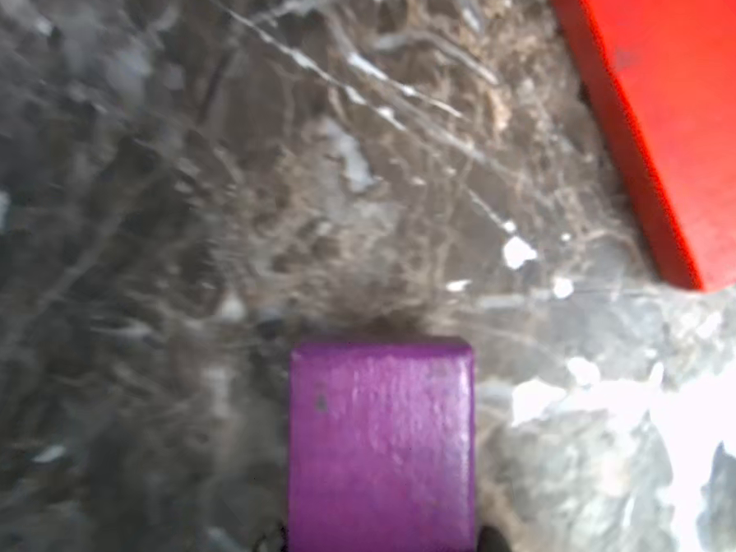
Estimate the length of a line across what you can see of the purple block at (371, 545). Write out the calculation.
Physical size ≈ 2.9 cm
Edges: (287, 545), (474, 545)
Size in the image = 474 − 287 = 187 px
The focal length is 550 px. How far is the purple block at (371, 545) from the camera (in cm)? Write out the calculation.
Depth = focal length × physical size / size in the image = 550 × 2.9 / 187 = 8.5 cm
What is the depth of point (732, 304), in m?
0.106
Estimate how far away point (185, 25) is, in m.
0.117
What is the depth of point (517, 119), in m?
0.110
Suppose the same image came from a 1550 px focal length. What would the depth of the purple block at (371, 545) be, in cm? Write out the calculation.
Depth = focal length × physical size / size in the image = 1550 × 2.9 / 187 = 24.0 cm
